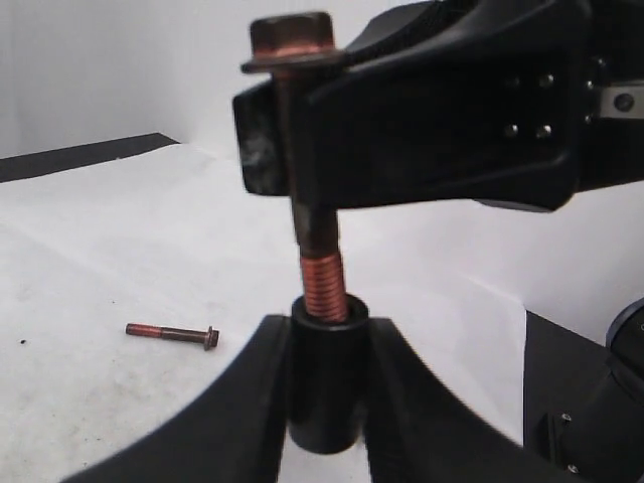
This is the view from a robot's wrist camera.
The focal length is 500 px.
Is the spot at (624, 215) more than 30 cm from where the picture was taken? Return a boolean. True
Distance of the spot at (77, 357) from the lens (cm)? 37 cm.
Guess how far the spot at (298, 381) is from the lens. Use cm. 11 cm.
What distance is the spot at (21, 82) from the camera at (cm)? 90 cm.
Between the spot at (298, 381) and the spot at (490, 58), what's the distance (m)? 0.08 m.
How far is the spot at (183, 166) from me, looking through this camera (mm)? 765 mm.
